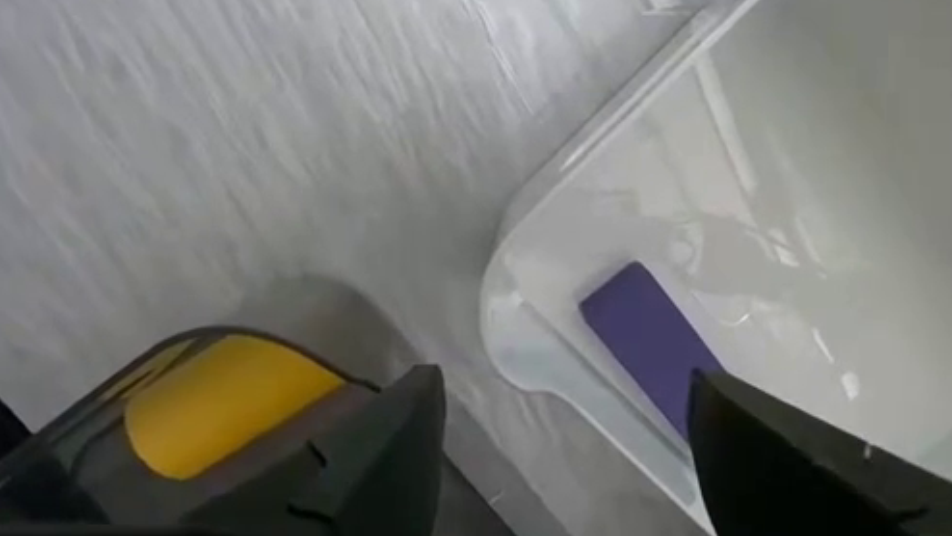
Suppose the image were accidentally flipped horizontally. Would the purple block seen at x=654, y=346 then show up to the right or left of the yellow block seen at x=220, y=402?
left
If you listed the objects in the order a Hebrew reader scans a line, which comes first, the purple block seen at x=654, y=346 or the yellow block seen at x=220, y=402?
the purple block
